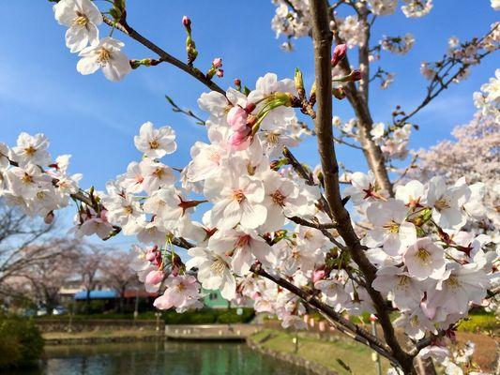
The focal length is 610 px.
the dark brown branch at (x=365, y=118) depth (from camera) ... 92.3 cm
